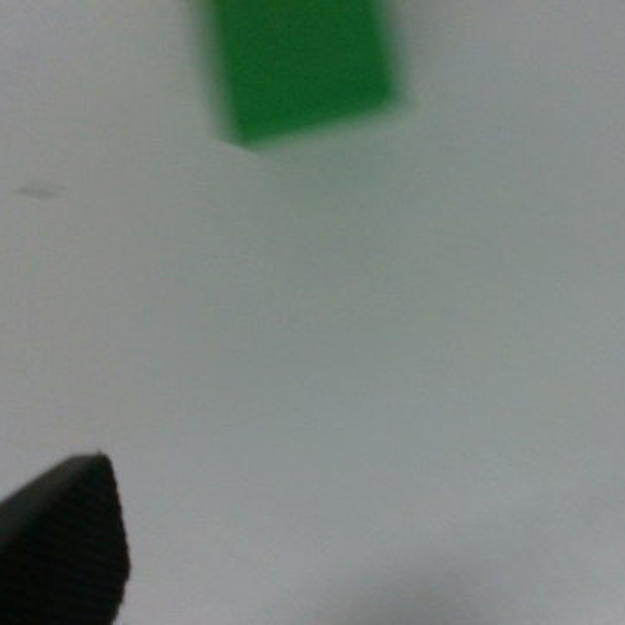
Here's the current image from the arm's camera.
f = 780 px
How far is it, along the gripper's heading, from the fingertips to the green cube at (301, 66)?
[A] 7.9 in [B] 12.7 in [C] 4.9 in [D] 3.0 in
C
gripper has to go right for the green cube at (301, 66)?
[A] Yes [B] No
B
